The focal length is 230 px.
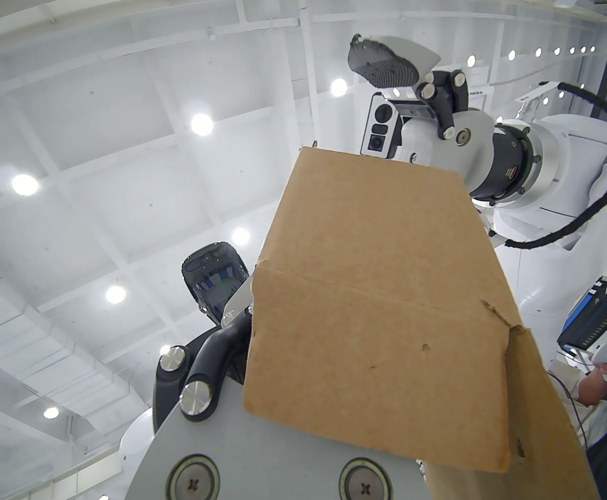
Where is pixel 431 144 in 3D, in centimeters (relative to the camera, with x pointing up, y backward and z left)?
(6.9, -14.5, -9.8)

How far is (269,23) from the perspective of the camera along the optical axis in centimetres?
265.4

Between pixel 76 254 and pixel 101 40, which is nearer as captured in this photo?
pixel 101 40

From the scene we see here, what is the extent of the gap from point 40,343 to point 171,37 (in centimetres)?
481.7

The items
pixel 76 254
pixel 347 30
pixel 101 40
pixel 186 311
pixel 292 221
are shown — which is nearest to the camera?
pixel 292 221

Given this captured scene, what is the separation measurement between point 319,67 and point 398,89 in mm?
3811

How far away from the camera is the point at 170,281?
4162 mm

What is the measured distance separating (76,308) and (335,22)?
5.982 meters

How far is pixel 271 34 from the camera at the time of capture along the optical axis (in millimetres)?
2738

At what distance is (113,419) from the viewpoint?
437.1 cm

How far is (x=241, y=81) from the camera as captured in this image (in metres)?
3.048

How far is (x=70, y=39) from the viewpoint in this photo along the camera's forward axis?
2379mm

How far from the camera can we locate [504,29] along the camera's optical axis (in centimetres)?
339.0

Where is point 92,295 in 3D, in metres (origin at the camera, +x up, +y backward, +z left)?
(-0.821, -3.813, 3.269)

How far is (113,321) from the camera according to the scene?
4140 mm

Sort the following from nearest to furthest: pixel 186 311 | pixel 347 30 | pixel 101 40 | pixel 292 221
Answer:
pixel 292 221
pixel 101 40
pixel 347 30
pixel 186 311

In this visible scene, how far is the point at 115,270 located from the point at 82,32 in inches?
128.45

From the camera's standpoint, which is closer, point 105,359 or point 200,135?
point 200,135

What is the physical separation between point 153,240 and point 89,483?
4.707 m

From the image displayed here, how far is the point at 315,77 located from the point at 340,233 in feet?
12.689

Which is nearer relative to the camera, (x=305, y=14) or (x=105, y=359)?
(x=305, y=14)

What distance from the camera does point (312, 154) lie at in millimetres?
97

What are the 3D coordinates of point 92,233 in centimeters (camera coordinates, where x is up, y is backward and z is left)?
(20.6, -341.4, 292.3)
